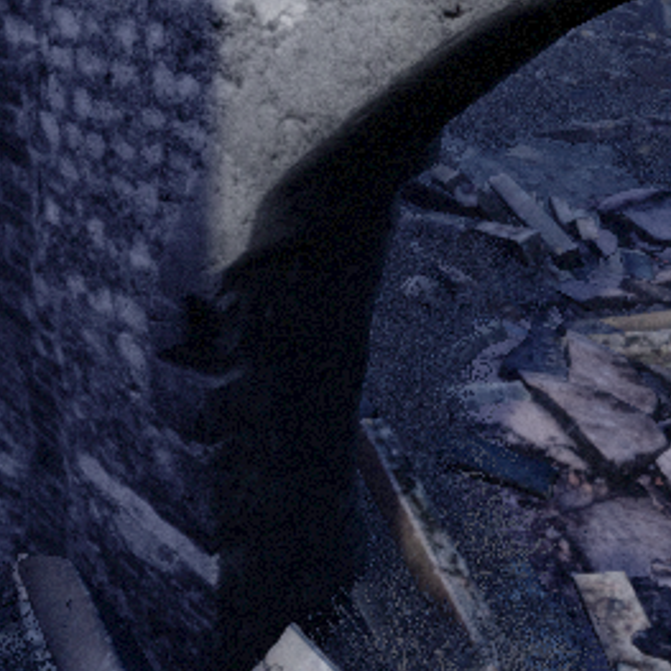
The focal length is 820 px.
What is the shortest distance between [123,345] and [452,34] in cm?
149

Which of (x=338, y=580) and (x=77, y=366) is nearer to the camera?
(x=77, y=366)

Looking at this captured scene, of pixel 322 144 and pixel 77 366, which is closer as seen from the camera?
pixel 322 144

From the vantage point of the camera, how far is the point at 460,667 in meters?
3.33

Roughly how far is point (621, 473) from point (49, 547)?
2.86 m

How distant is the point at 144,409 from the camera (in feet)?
8.43

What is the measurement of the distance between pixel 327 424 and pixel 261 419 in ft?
1.22

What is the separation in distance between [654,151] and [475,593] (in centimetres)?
682

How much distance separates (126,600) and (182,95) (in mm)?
2011

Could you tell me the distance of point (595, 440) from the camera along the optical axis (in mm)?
4653

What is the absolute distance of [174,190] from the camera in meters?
2.08

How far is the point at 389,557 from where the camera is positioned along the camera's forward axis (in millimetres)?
3971

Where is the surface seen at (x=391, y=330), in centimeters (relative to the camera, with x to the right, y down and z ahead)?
(31, -7, 500)

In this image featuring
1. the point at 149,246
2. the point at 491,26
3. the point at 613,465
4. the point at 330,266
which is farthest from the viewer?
the point at 613,465

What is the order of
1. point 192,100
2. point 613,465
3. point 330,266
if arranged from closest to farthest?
point 192,100 → point 330,266 → point 613,465

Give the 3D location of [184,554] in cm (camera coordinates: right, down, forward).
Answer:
(-49, 67, 277)

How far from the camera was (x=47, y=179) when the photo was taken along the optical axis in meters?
2.50

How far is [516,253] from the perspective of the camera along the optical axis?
20.4 ft

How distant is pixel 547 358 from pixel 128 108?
3.87m

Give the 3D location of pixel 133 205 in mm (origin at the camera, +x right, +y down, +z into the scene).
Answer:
(-571, -370, 2231)

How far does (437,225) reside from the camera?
6422 mm

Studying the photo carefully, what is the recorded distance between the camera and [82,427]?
2924 mm

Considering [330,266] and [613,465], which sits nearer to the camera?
[330,266]
